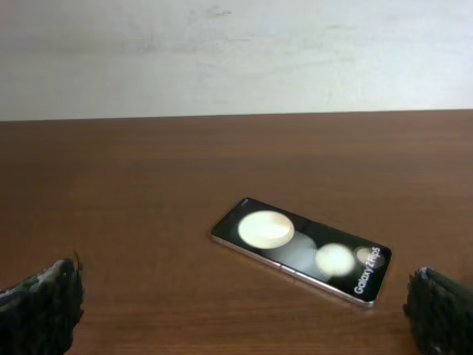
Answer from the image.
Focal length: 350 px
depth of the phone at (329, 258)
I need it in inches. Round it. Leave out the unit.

13

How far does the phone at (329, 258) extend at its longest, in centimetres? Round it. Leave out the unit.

17

